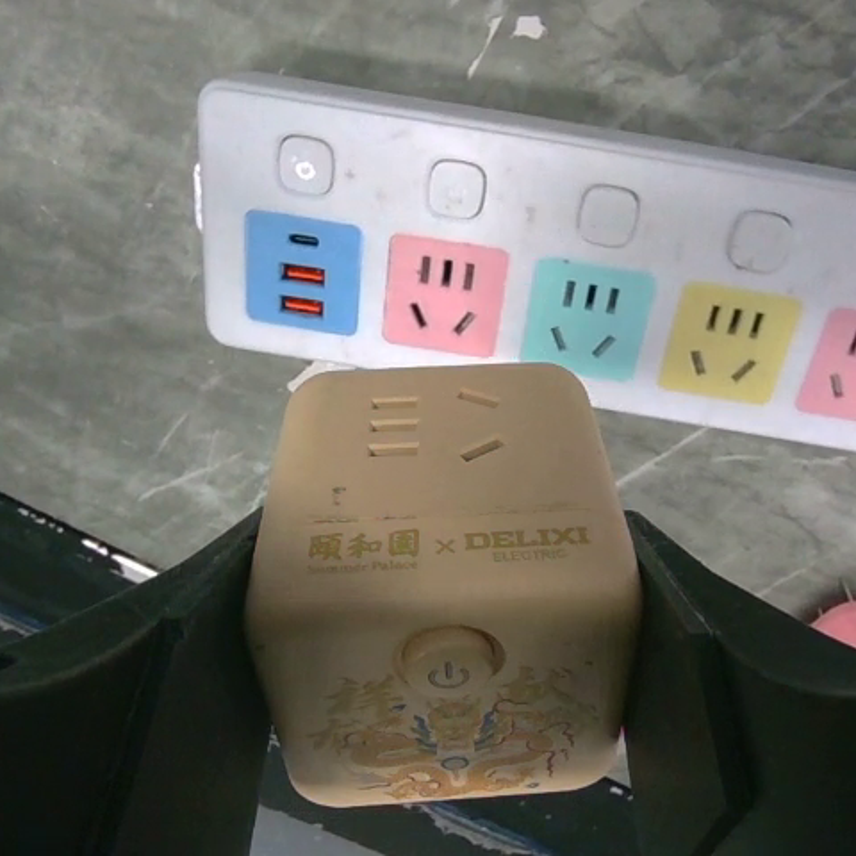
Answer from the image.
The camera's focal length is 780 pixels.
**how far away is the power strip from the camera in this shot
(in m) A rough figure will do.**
0.22 m

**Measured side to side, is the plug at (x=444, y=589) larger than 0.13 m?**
No

